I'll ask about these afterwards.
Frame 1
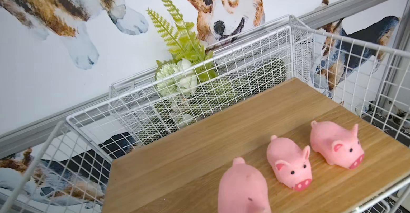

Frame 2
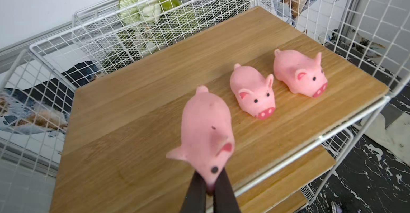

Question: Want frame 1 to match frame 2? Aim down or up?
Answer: down

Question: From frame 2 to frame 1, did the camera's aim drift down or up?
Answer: up

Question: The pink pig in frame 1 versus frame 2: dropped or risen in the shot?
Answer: dropped

